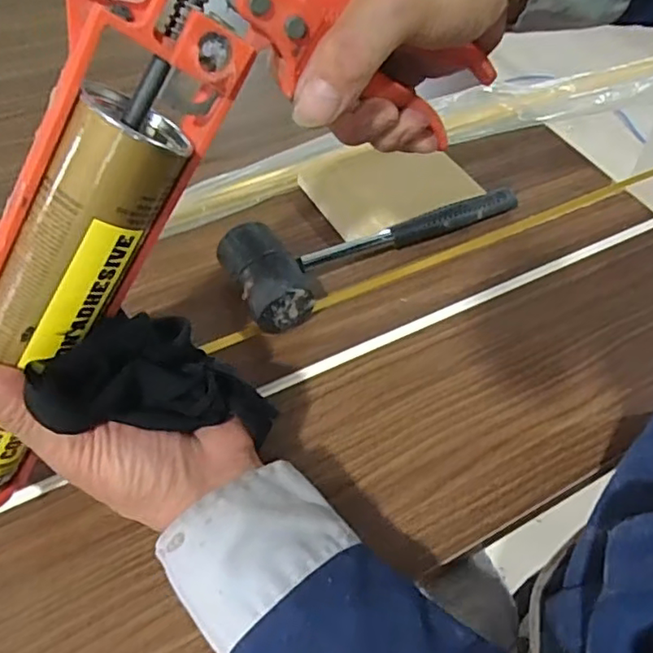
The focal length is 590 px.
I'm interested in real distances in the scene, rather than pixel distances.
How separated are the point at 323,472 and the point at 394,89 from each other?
224mm

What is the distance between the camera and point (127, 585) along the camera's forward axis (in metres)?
0.327

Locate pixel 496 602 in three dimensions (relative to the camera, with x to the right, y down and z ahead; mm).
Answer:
(106, 172, 370)

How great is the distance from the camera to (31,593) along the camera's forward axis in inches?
12.72

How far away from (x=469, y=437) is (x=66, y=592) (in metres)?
0.257

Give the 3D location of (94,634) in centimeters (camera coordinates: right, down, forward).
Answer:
(-12.2, 16.2, 31.3)

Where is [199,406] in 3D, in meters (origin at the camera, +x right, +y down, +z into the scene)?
(-0.062, 0.039, 0.290)

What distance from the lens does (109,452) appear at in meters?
0.269

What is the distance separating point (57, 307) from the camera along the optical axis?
0.255 meters

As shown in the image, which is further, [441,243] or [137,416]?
[441,243]

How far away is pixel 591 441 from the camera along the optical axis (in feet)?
1.299

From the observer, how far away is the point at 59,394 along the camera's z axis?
0.835ft

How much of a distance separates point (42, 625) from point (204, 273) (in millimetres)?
256

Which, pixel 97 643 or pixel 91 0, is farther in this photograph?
pixel 97 643

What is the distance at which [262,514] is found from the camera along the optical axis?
0.901ft

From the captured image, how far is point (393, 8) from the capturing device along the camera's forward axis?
0.225m

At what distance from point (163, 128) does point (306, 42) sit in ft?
0.245

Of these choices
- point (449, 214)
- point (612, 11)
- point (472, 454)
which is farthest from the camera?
point (449, 214)

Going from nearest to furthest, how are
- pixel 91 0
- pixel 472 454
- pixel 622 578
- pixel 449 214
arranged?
pixel 91 0 < pixel 622 578 < pixel 472 454 < pixel 449 214

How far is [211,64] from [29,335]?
140 mm

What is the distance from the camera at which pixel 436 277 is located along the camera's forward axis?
47.8 centimetres

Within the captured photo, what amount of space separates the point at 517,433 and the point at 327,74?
269mm
